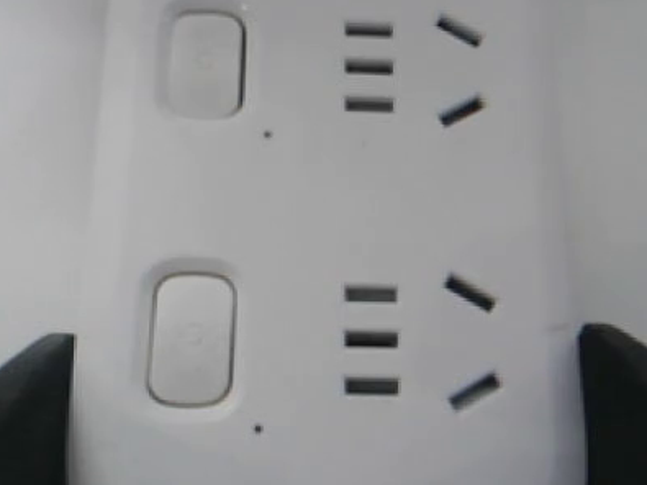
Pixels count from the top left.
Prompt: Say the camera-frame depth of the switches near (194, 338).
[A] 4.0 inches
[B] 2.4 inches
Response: A

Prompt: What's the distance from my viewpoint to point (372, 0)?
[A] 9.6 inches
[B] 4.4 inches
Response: B

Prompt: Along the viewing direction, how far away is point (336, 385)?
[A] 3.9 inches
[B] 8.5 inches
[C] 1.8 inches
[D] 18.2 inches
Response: A

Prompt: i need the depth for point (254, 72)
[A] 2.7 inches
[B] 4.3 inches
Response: B

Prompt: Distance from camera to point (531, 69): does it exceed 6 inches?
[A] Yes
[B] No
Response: B

